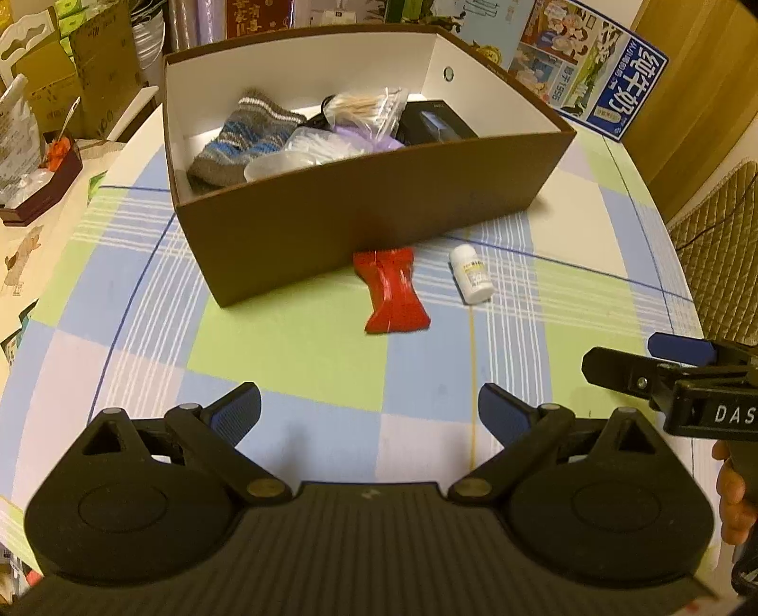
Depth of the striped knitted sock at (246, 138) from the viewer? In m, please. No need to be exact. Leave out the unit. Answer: 0.32
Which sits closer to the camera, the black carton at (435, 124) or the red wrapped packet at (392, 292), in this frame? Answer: red wrapped packet
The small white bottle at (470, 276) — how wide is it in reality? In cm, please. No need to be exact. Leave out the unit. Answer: 3
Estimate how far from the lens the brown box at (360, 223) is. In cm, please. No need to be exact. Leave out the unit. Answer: 25
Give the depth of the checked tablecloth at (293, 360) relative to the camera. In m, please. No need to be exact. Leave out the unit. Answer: 0.25
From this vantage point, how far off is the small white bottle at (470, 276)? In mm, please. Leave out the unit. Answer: 285
